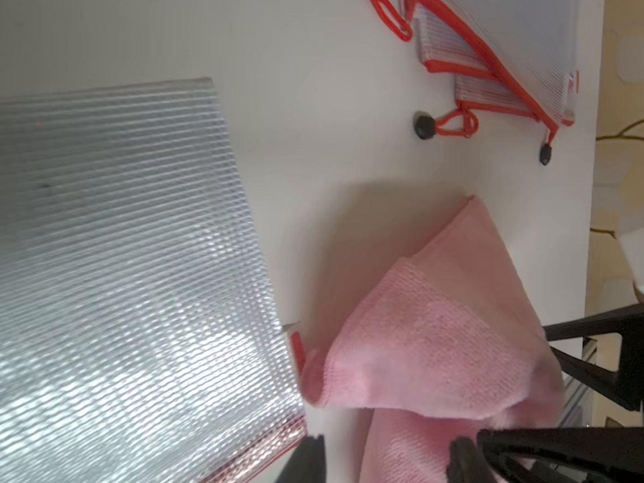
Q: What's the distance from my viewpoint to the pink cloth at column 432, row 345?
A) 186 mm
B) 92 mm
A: A) 186 mm
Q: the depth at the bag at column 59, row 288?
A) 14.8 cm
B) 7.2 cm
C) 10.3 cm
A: A) 14.8 cm
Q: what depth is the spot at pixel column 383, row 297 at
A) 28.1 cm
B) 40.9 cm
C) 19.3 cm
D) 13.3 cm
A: C) 19.3 cm
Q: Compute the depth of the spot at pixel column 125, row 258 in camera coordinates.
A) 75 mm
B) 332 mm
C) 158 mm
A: C) 158 mm
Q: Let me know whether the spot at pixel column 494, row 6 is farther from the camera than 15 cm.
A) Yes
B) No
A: A) Yes
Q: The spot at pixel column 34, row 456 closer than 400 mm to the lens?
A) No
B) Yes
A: B) Yes
